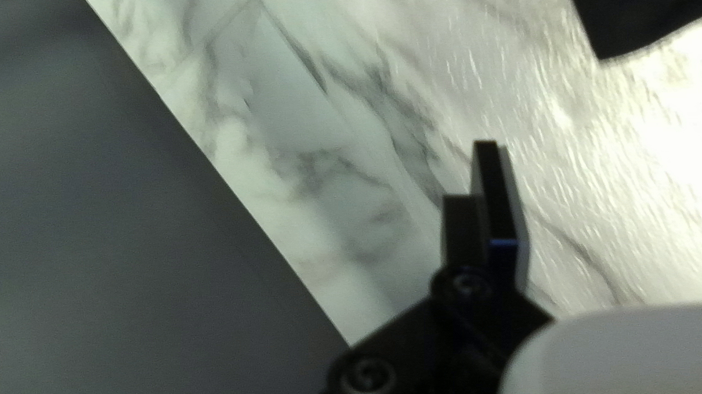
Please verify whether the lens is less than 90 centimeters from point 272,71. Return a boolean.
true
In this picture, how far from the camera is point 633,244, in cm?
~32.6 centimeters
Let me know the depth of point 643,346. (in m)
~0.070 meters
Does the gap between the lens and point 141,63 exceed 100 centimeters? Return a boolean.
false
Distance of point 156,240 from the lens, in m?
~0.507 meters
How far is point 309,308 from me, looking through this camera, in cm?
~55.5 centimeters
